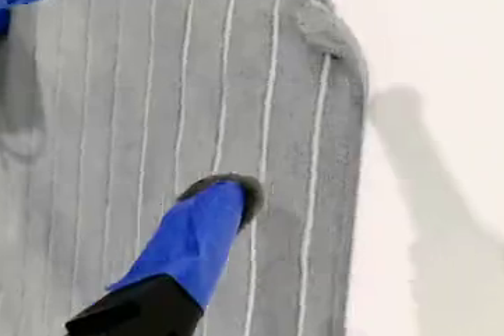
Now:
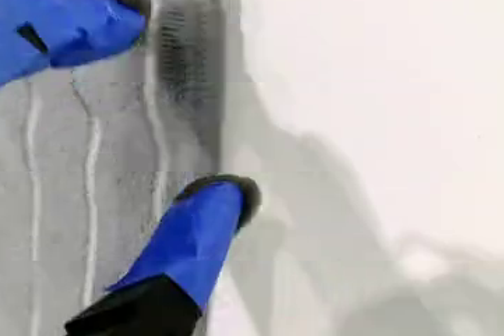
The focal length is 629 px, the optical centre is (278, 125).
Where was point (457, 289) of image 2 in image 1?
out of view
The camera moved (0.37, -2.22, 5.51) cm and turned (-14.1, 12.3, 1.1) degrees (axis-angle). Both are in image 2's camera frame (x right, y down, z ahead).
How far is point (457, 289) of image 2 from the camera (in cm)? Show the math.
In image 1: out of view, so can't triangulate
Estimated depth ~ 14.3 cm
